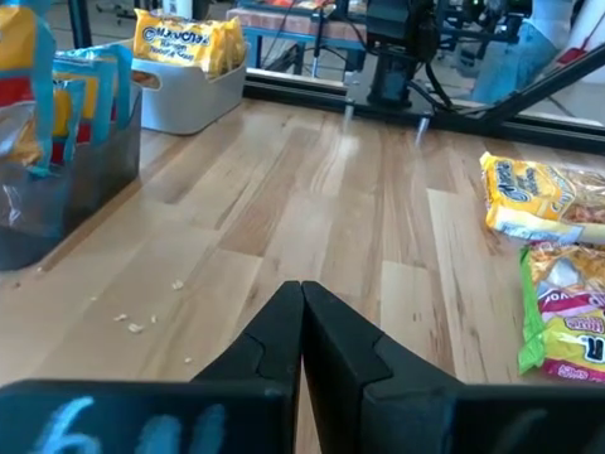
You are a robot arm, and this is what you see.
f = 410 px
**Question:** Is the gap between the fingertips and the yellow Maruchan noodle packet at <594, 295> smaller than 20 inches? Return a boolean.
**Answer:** true

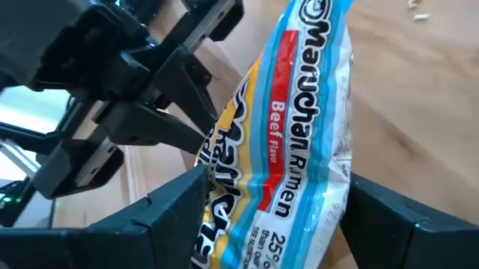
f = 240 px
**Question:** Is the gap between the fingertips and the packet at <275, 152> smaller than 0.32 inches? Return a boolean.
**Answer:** false

